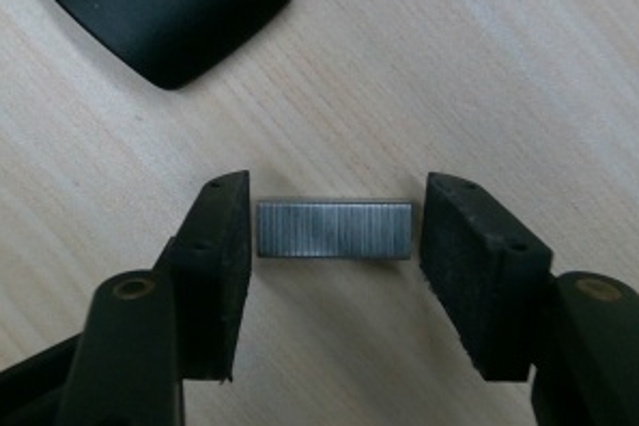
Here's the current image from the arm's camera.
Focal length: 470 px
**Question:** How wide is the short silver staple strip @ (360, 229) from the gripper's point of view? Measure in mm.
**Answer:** ~11 millimetres

